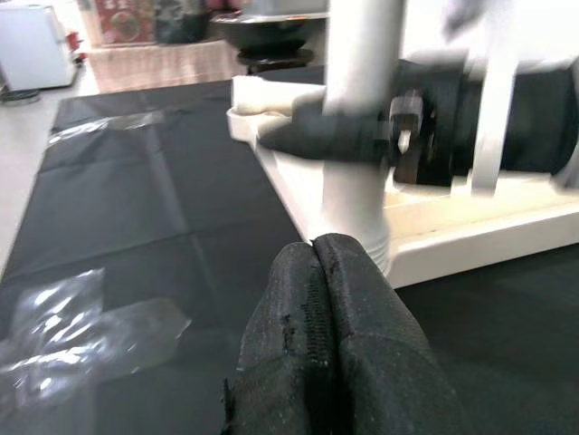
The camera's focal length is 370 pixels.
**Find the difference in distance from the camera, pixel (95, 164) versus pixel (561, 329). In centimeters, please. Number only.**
20.8

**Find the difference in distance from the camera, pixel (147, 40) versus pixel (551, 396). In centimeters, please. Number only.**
94.7

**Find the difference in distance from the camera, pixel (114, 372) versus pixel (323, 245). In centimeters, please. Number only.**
12.8

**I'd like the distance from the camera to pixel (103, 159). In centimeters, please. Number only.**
45.2

